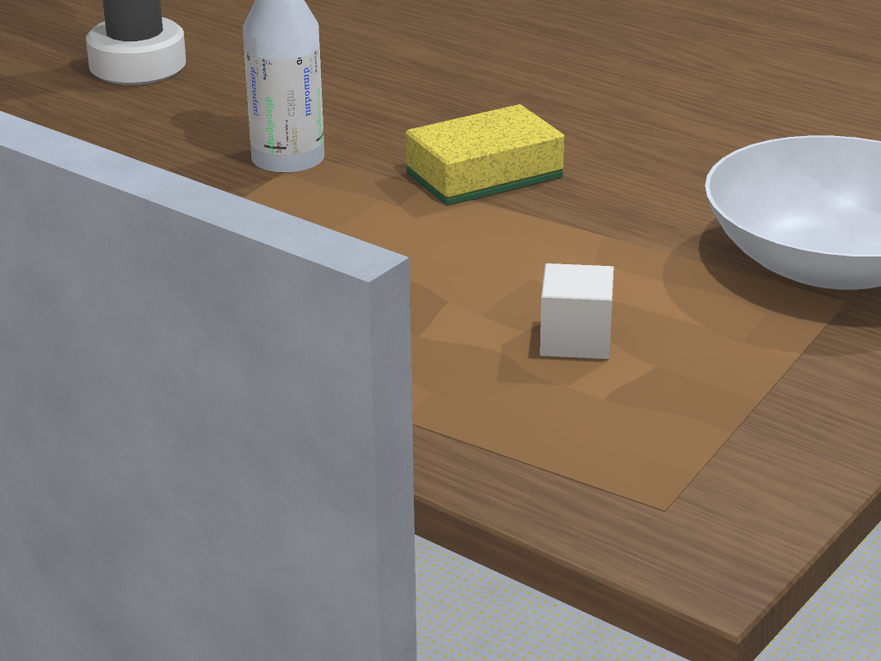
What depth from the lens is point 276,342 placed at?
59.3cm

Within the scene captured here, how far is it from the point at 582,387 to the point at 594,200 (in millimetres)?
267

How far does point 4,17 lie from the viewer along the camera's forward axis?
1.73 metres

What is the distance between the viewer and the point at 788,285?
1269 mm

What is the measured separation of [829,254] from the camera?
3.917 ft

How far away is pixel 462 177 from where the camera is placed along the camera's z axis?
4.499 feet

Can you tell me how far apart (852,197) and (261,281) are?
0.85 m

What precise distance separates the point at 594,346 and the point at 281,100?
0.36m

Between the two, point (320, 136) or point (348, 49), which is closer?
point (320, 136)

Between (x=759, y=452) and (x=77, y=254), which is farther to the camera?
(x=759, y=452)

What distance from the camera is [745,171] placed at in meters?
1.33

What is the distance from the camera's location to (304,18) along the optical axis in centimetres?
138.3

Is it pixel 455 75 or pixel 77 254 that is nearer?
pixel 77 254

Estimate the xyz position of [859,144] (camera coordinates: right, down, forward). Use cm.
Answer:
(31.2, -13.9, 134.8)

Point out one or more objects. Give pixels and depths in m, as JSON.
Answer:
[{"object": "sponge", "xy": [484, 154], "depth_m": 1.372}]

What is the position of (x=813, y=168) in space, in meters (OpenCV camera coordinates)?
(0.279, -0.121, 1.354)

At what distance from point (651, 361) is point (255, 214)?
62.3 centimetres

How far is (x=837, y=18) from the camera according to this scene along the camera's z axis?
5.609 ft
